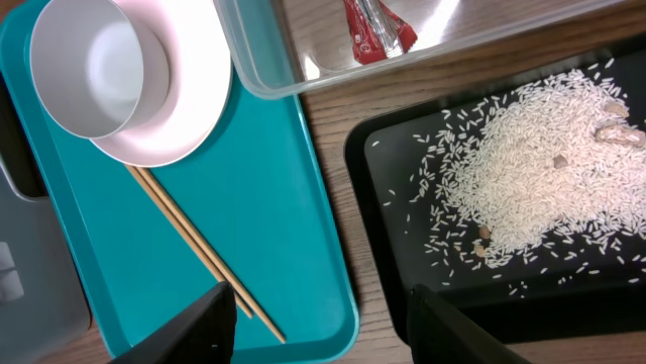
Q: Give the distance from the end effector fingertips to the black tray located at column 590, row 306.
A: 269 millimeters
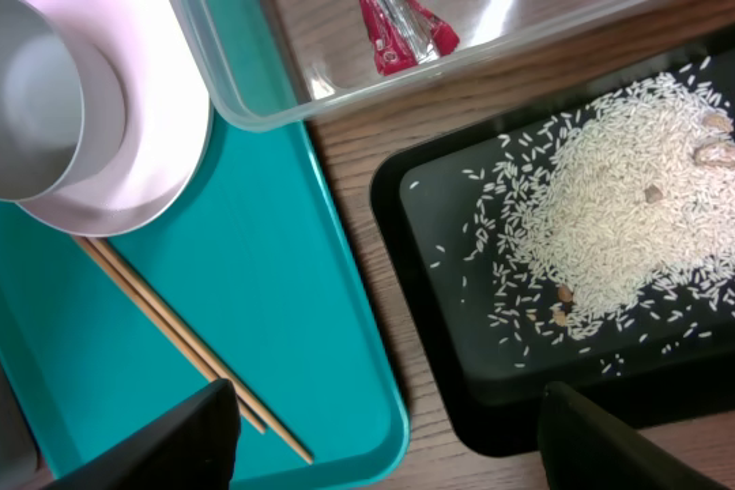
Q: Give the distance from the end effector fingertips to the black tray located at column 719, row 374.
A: 260 millimeters
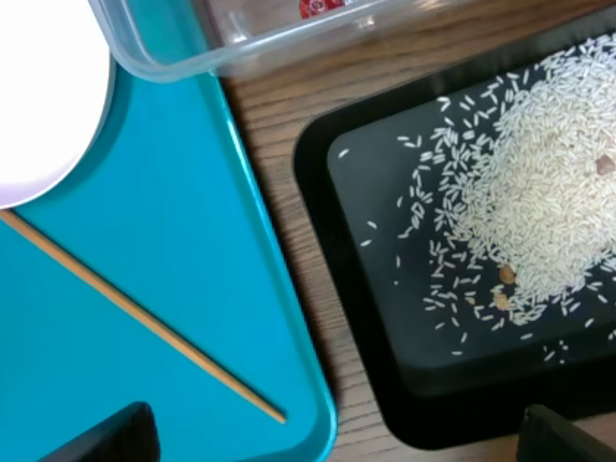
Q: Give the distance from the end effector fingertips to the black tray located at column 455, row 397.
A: 214 millimeters
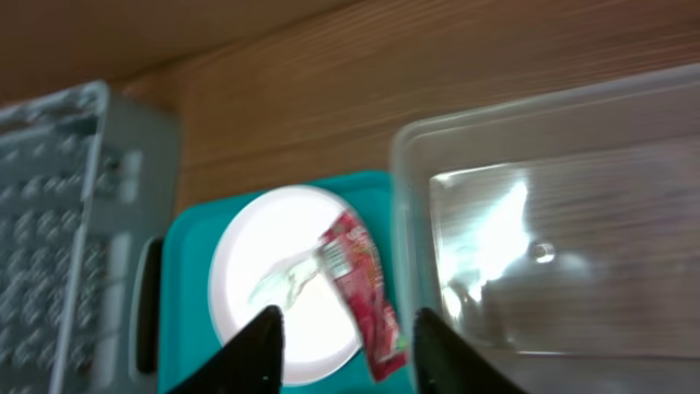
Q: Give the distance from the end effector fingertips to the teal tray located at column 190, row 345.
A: 369 millimeters
